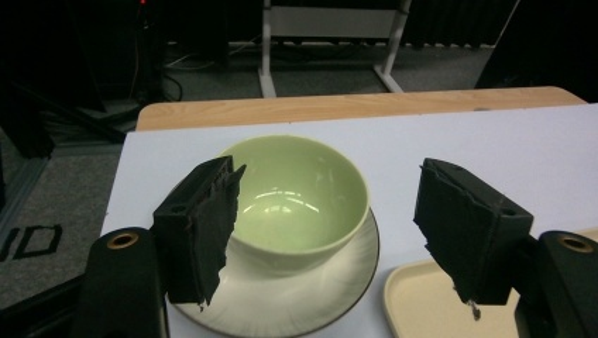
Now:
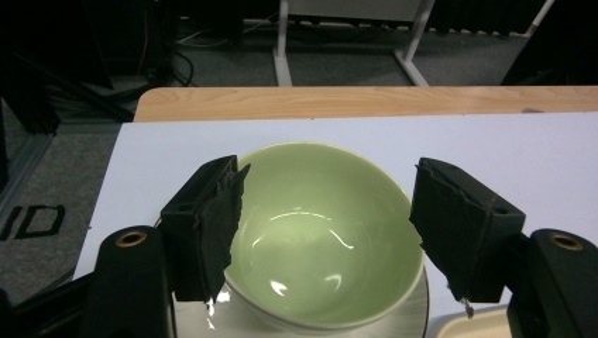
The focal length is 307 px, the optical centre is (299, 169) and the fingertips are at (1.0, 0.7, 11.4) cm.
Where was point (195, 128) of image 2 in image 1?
[190, 134]
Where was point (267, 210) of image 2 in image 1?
[250, 190]
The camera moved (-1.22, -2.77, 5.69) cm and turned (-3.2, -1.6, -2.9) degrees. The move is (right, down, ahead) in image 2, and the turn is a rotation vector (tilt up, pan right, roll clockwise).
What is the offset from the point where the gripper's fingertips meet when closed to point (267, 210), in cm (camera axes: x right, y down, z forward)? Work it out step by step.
Same point in image 1: (250, 190)
Lens distortion: small
With the camera's turn undone = (250, 190) rotated by (3.2, 1.6, 2.9) degrees = (258, 171)
Disparity in y = 171 - 210 = -39 px
Pixels from centre = 171 - 169 = 2 px
Depth = (focal length · move down - pixels from centre · move ahead) / disparity = (307 · (-2.77) - 2 · 5.69) / (-39) = (-850.39 - 11.38) / (-39) = -861.77 / (-39) = 22.1 cm
Right of the camera = (x - centre x) · depth / focal length = (267 - 299) · 22.1 / 307 = -2.3 cm
Down from the camera = (y - centre y) · depth / focal length = (210 - 169) · 22.1 / 307 = 3.0 cm
Offset = (right, down, depth) - fingertips = (-2.3, 3.0, 22.1) - (1.0, 0.7, 11.4) = (-3.3, 2.3, 10.7) cm
Between the fingers? no
